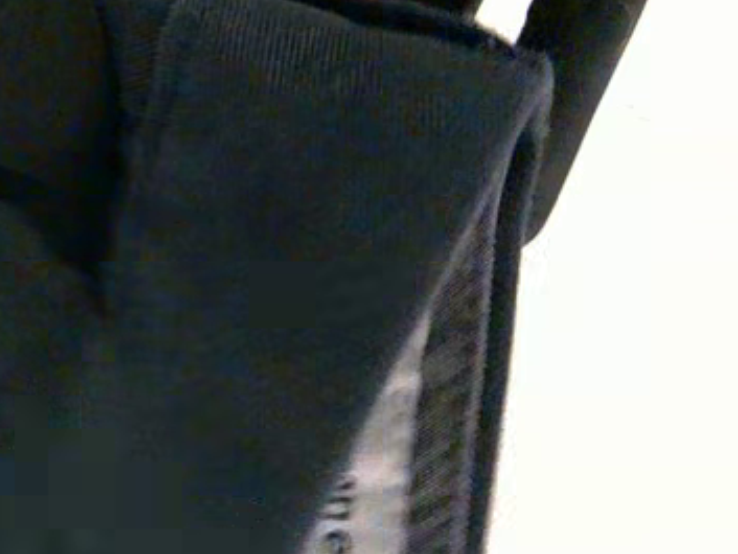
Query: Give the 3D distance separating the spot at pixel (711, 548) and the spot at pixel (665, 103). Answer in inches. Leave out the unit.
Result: 12.8
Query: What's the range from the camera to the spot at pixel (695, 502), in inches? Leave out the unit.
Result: 25.2
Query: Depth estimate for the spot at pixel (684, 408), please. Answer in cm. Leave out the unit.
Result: 64.3
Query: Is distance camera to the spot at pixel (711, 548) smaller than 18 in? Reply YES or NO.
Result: NO
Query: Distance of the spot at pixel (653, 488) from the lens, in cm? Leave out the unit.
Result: 64.5
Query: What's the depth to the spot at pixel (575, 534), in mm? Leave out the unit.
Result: 655
